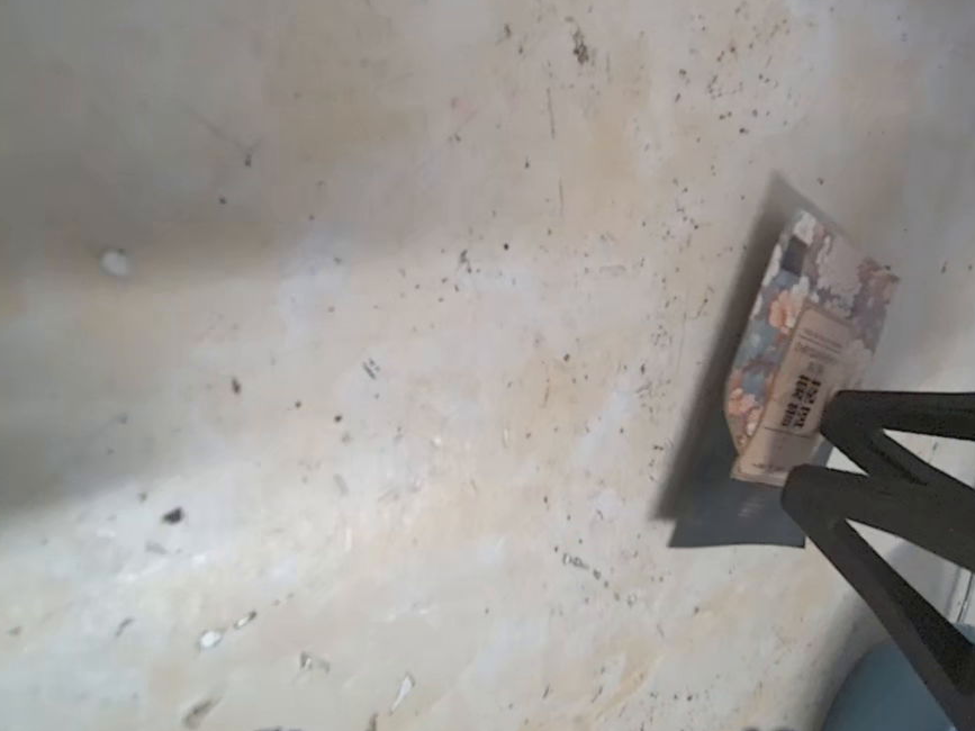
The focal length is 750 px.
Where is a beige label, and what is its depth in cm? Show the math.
Pixel: (818, 366)
Endpoints: (766, 483), (841, 319)
Size in pixels = sqrt((841 - 766)^2 + (483 - 319)^2) = 180 px
Physical size ≈ 4.9 cm
Depth = focal length * physical size / size in pixels = 750 * 4.9 / 180 = 20.4 cm
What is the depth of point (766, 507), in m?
0.23
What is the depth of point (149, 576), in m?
0.12
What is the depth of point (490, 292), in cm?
14.8
